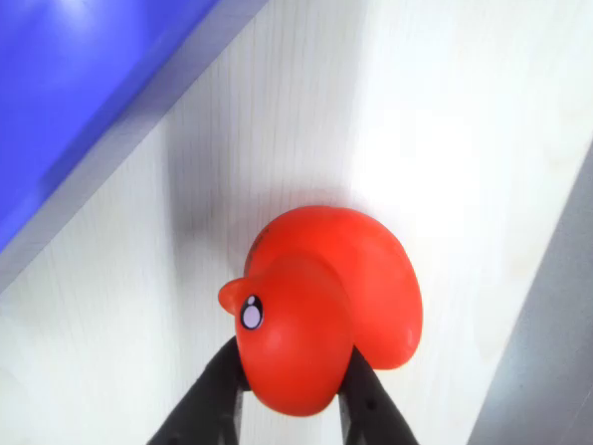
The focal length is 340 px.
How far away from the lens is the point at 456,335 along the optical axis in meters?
0.15

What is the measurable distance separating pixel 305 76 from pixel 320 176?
35mm

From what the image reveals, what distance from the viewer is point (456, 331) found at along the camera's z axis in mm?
154

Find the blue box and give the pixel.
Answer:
[59,71]

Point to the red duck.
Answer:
(323, 305)

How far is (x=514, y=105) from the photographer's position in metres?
0.14

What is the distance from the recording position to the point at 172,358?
141mm

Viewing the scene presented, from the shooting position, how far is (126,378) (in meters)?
0.14

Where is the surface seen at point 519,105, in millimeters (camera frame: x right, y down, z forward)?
(80, -42, 137)

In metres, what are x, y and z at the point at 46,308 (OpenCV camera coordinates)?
(-0.102, 0.035, 0.130)

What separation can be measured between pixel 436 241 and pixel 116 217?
127mm

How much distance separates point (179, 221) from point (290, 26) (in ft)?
0.26

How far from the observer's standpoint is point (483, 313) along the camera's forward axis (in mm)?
153

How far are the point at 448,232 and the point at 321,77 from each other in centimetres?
7.7

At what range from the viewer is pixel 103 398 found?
0.14 m

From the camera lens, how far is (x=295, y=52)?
121 millimetres
